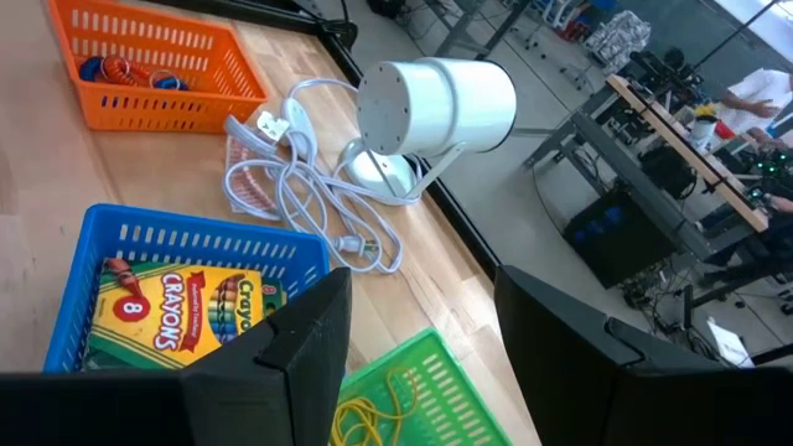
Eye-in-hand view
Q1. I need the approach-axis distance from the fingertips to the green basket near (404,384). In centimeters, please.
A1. 17 centimeters.

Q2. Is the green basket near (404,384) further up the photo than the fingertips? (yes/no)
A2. No.

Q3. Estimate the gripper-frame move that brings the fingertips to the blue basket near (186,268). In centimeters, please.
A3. 15 centimeters left; 7 centimeters down; 14 centimeters forward.

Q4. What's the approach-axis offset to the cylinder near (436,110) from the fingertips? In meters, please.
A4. 0.30 meters.

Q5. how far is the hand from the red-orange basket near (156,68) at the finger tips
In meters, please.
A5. 0.42 meters.

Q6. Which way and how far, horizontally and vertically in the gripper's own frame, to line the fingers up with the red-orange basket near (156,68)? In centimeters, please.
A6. 25 centimeters left; 6 centimeters up.

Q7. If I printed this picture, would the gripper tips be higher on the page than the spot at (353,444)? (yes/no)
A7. Yes.

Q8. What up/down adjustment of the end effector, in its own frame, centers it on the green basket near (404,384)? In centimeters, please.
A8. 19 centimeters down.

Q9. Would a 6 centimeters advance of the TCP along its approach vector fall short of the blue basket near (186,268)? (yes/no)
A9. Yes.

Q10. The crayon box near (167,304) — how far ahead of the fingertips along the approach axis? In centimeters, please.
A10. 12 centimeters.

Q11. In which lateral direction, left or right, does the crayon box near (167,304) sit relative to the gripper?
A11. Left.

